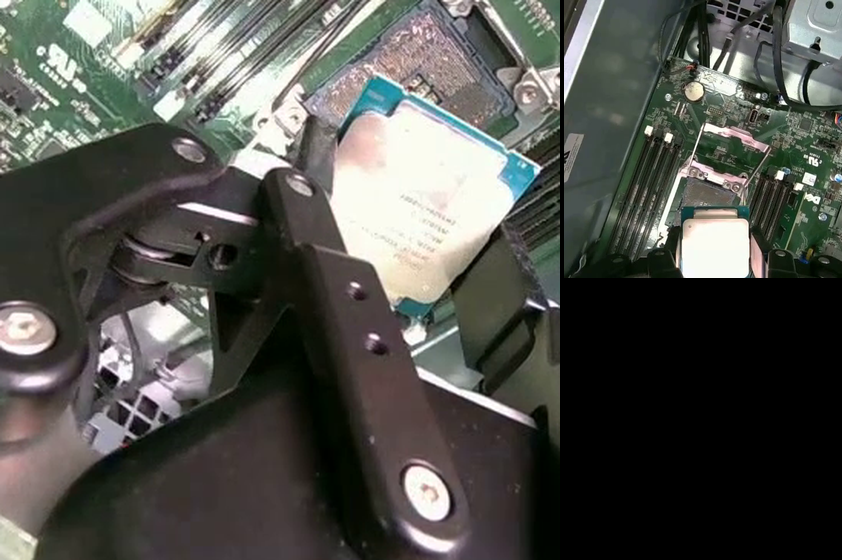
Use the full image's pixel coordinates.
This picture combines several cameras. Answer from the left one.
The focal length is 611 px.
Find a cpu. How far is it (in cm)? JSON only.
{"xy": [431, 206], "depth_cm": 14.8}
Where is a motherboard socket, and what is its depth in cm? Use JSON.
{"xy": [431, 54], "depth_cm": 21.2}
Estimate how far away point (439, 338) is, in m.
0.275
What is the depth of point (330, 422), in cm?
7.2
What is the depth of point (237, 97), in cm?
22.4
